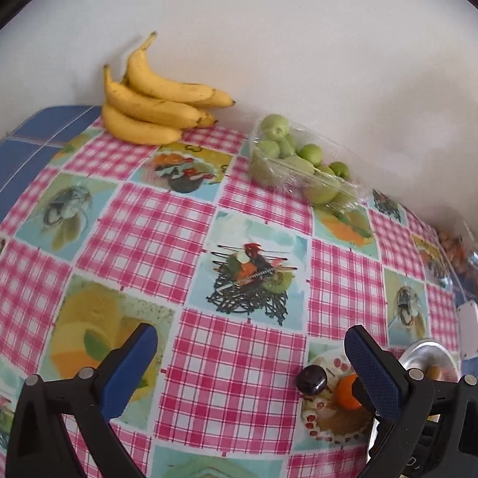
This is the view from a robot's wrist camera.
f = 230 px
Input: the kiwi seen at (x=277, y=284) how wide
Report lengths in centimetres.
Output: 3.1 centimetres
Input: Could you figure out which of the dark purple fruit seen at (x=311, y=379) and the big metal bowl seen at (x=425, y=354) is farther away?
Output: the big metal bowl
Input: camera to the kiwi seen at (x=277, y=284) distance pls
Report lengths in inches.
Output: 9.2 inches
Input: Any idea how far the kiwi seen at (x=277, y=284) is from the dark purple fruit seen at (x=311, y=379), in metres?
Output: 0.103 metres
